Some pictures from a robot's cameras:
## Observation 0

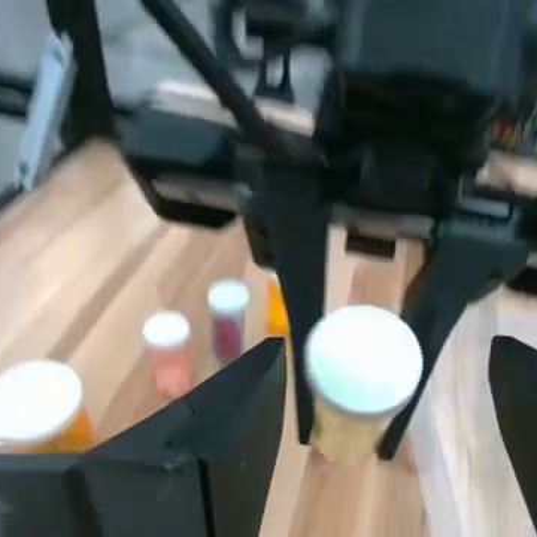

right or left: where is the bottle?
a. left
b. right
a

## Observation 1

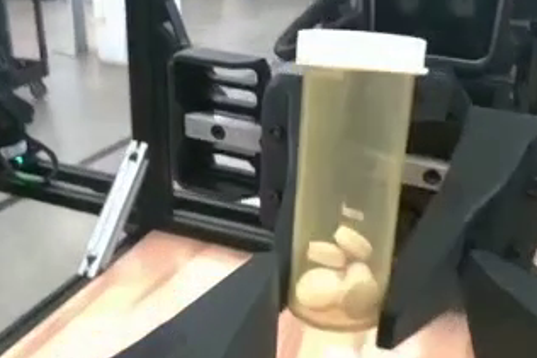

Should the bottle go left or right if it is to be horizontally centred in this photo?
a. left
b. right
a

